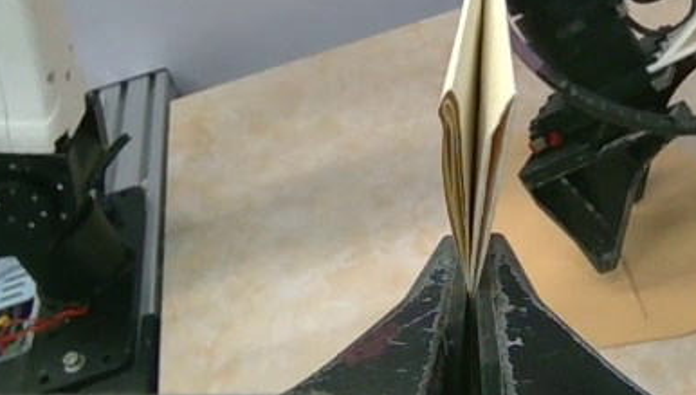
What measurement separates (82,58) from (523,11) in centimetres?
56.6

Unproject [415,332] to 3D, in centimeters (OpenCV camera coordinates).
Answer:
(0.8, 1.6, 9.5)

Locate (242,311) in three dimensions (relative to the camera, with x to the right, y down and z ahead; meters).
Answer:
(-0.069, 0.077, 0.565)

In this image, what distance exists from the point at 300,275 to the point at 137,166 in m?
0.239

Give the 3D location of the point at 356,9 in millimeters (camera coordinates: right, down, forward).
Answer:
(10, -206, 859)

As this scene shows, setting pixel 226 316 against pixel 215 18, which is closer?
pixel 226 316

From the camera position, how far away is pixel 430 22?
2.613 ft

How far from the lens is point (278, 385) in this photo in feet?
1.661

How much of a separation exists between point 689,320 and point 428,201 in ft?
0.715

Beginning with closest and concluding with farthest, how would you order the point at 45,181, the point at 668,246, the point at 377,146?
the point at 668,246 → the point at 45,181 → the point at 377,146

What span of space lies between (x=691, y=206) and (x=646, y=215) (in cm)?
3.2

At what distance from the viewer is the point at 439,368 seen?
86 millimetres

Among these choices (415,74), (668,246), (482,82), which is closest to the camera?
(482,82)

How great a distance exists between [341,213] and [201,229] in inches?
4.57

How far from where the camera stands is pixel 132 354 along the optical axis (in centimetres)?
55.9

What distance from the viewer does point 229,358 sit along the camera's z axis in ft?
1.760

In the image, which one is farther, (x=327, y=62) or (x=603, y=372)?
(x=327, y=62)

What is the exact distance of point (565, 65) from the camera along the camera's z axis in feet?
1.385

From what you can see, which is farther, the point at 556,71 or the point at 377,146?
the point at 377,146

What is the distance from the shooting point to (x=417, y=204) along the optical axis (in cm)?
59.3

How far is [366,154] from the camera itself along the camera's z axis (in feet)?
2.161

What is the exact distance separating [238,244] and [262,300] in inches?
2.68

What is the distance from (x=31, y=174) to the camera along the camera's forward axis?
52.6cm
